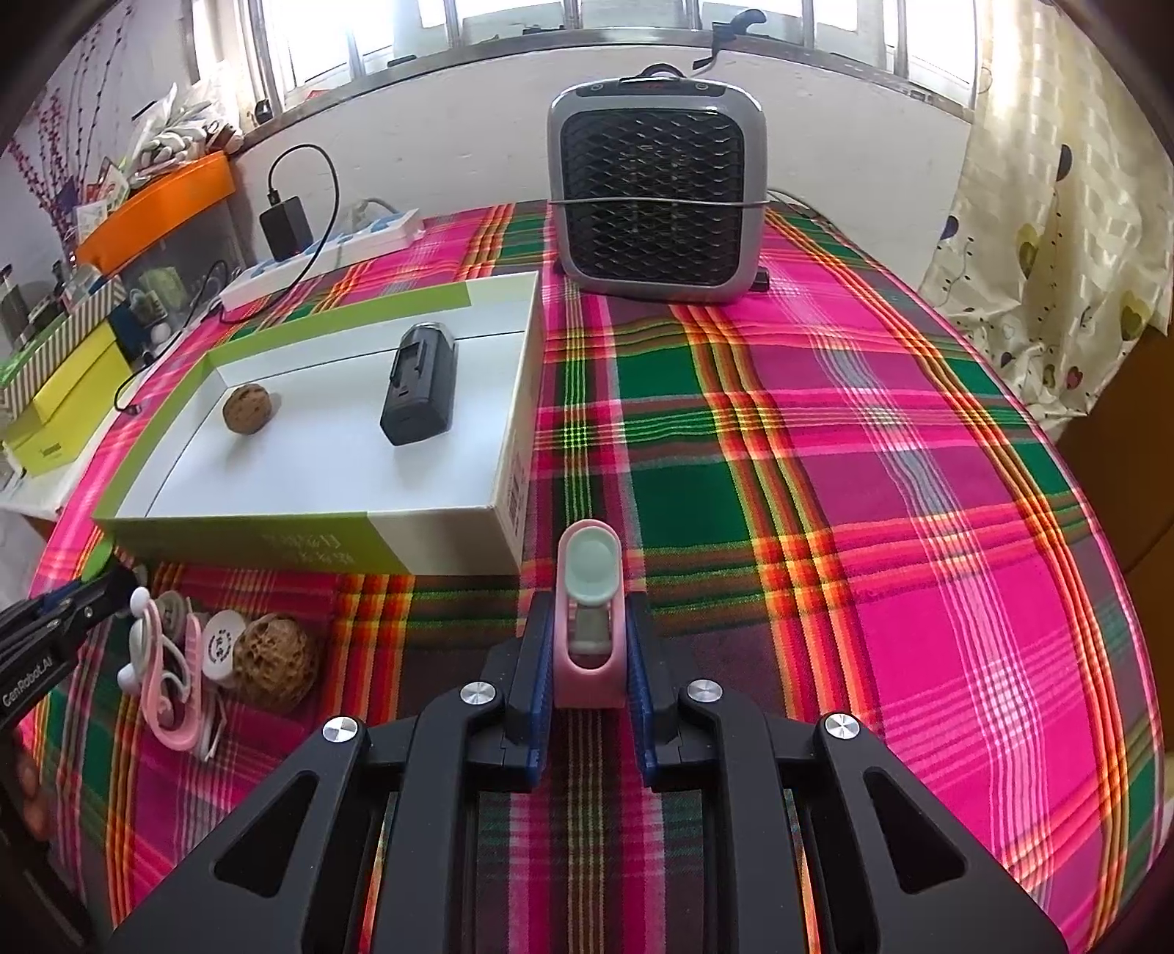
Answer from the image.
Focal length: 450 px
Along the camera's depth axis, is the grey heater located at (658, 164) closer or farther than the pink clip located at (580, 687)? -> farther
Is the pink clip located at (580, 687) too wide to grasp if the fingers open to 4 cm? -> no
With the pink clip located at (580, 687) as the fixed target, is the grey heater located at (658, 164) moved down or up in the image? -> down
